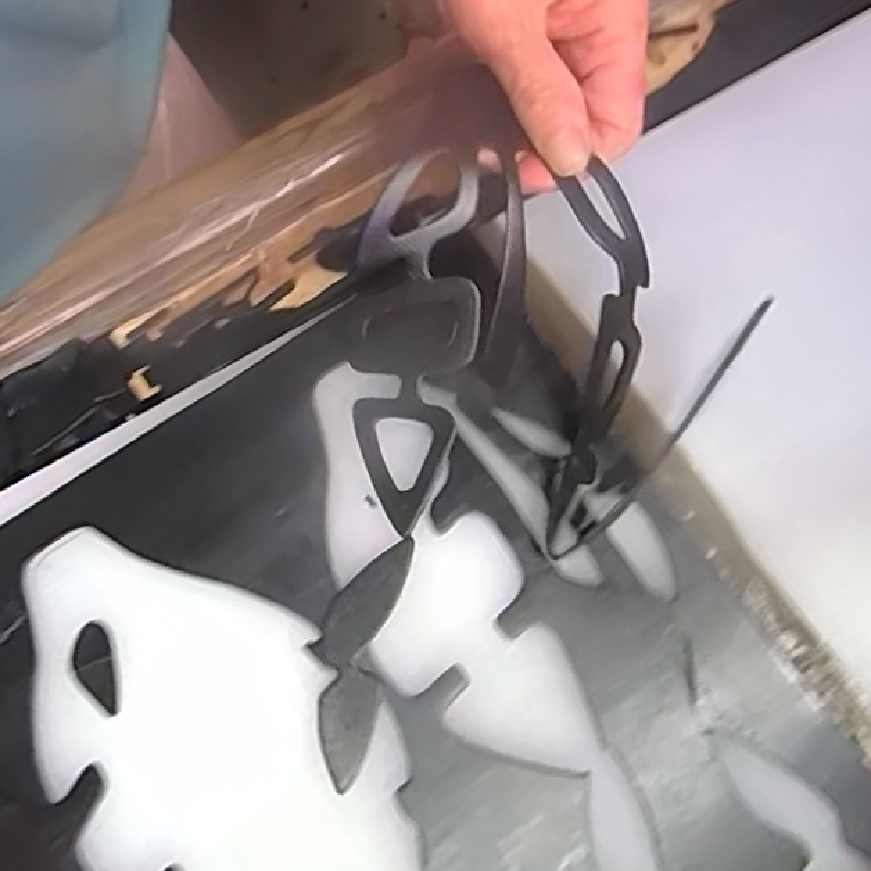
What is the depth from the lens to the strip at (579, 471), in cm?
28.1
